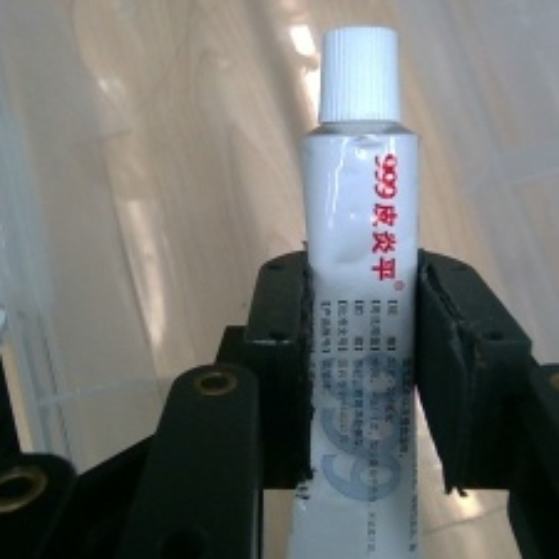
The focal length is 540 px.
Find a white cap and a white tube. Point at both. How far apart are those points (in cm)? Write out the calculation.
White cap: at (359, 50), depth ≈ 9.1 cm
White tube: at (356, 505), depth ≈ 9.2 cm
Offset in the image plane ≈ 7.7 cm
Depth offset = 9.2 − 9.1 = 0.1 cm
Distance = √(offset in the image plane² + depth offset²) = √(7.7² + 0.1²) = 7.7 cm
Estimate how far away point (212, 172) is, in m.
0.26
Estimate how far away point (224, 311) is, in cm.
24.2
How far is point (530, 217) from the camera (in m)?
0.26
